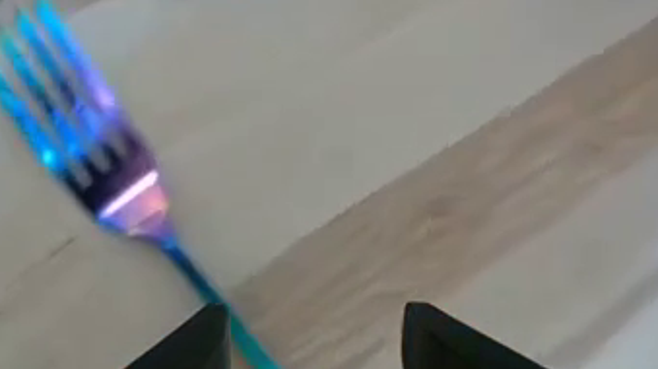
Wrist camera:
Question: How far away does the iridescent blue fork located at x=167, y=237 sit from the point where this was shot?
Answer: Looks like 18.6cm.

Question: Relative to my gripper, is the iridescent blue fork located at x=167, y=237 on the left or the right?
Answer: I'm going with left.

